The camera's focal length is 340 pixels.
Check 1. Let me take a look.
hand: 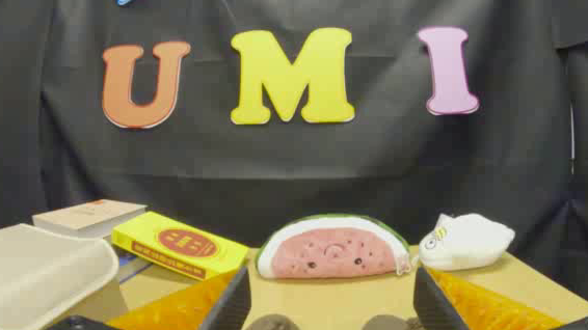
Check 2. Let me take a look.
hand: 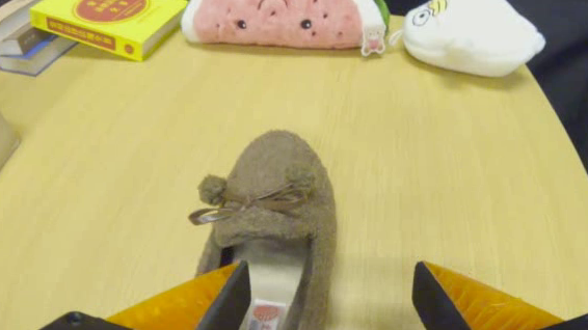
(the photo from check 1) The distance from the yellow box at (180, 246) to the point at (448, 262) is 0.529m.
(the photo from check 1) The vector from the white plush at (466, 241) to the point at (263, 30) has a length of 0.837m.
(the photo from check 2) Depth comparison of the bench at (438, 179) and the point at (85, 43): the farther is the point at (85, 43).
